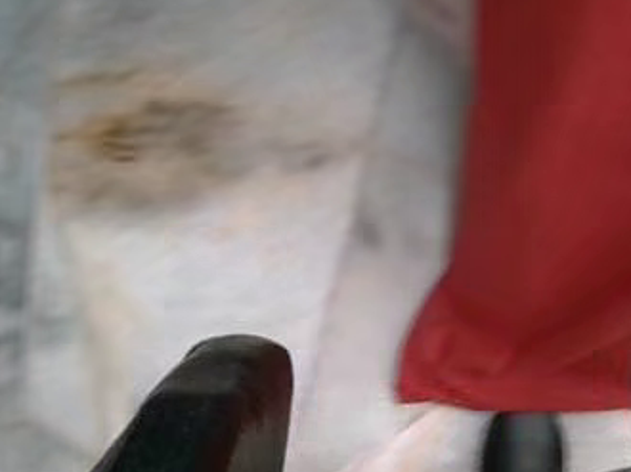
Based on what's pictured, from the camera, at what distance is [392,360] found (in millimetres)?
589

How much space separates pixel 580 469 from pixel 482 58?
14.05 inches

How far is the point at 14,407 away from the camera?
62.5 centimetres

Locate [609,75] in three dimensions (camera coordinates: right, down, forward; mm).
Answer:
(118, -65, 308)

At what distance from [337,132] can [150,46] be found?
157 mm

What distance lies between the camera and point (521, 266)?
425 millimetres

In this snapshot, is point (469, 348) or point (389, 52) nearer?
point (469, 348)

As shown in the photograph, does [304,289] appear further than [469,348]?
Yes

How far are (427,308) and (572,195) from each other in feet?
0.754

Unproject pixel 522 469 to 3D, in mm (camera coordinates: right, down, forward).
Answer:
(154, 174, 553)

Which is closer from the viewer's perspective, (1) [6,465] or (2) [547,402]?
(2) [547,402]

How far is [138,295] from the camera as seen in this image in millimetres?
619

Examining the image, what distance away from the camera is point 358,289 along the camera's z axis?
0.597m

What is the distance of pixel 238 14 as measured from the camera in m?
0.621

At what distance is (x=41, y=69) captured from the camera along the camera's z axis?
0.638m

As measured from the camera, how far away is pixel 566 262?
396mm

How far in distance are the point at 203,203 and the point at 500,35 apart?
0.329 m

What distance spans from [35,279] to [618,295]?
1.451ft

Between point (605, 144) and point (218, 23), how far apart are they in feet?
1.218

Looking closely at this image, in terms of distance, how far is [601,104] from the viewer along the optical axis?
31.9 cm

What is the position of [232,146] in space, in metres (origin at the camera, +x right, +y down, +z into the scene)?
(-0.062, -0.067, 0.617)
